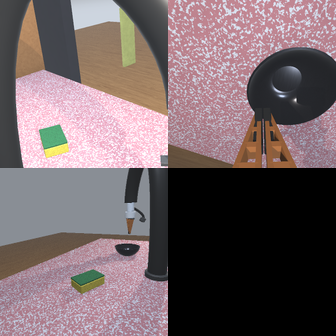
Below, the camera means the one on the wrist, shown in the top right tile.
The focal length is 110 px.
What's the range from the camera to the point at (x=325, y=21) in inches? Tell me briefly.
Answer: Around 6.0 inches.
What's the range from the camera to the bowl seen at (x=295, y=85) in inches? Tell me briefly.
Answer: Around 8.3 inches.
What's the range from the camera to the point at (x=303, y=81) in inches? Tell me briefly.
Answer: Around 8.0 inches.
What's the range from the camera to the point at (x=181, y=109) in inches? Tell me briefly.
Answer: Around 11.0 inches.
What's the range from the camera to the point at (x=214, y=70) in inches? Tell me briefly.
Answer: Around 8.5 inches.
